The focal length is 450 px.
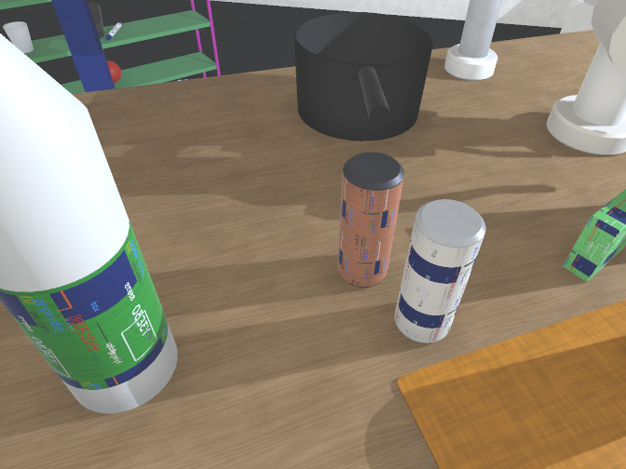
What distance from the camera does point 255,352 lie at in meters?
0.410

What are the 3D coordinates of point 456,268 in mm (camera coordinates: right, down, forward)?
(109, 26, 341)

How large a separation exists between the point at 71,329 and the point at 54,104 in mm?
141

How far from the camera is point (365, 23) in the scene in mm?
731

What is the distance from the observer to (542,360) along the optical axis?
0.400 metres

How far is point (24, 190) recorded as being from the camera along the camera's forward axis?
222 millimetres

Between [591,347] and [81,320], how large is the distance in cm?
42.1

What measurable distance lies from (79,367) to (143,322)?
0.164 ft

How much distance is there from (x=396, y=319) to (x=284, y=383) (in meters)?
0.118

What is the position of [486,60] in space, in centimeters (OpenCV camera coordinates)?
(30.6, -30.7, 78.9)

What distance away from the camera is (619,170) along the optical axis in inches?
24.12

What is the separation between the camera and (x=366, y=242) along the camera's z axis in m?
0.414

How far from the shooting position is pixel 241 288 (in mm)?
463

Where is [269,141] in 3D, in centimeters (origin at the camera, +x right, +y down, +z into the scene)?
(-6.2, -13.4, 65.8)

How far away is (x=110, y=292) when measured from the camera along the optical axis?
29.1cm

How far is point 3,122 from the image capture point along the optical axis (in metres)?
0.209
